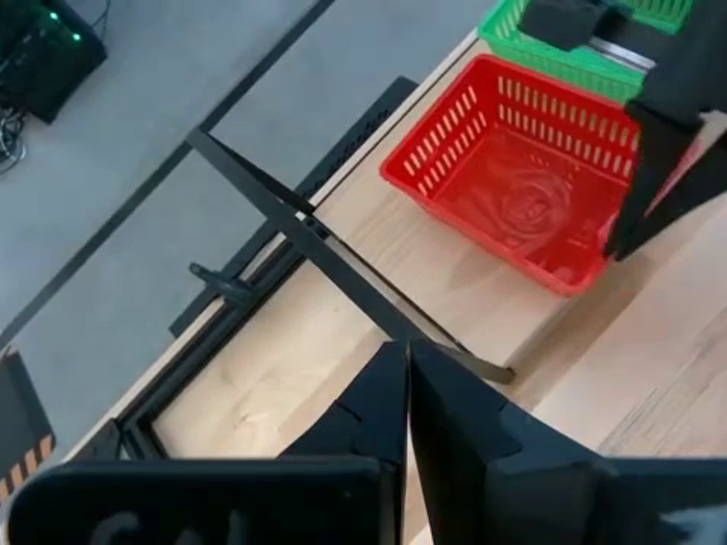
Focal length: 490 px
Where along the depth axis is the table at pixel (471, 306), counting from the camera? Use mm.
The depth is 337 millimeters.
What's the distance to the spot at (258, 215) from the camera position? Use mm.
About 1633 millimeters.
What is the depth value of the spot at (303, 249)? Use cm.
Somewhere near 23.8 centimeters.
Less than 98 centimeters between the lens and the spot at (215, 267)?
No.
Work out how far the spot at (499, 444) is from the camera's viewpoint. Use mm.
Its depth is about 62 millimeters.
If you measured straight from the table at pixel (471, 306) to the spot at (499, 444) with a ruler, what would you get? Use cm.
Approximately 28.1 centimeters.
